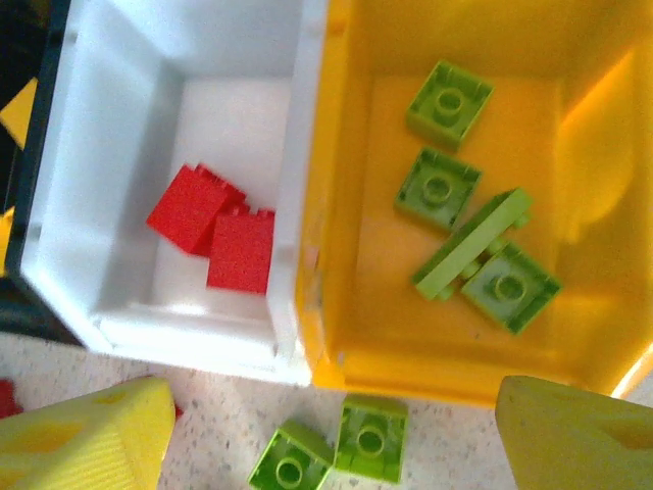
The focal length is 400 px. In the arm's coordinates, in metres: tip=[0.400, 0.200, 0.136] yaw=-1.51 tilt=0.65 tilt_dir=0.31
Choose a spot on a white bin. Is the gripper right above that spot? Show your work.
White bin: at (112, 204)
Spot straight below the gripper: (367, 361)
Error right in the image ≈ -0.128 m
Error up in the image ≈ 0.076 m
Image right, in the arm's axes = (cos(yaw), sin(yaw)) = (cos(-1.51), sin(-1.51)) = (0.061, -0.998)
Image up, in the arm's axes = (-sin(yaw), cos(yaw)) = (0.998, 0.061)
Move = error right × image right + error up × image up = -0.128 × (0.061, -0.998) + 0.076 × (0.998, 0.061) = (0.068, 0.132) m
New position = tip + move = (0.400, 0.200) + (0.068, 0.132) = (0.468, 0.332) m
Distance to move = √(0.068² + 0.132²) = 0.148 m
Lined up (within 0.02 m)? 0.148 ≥ 0.02, so no
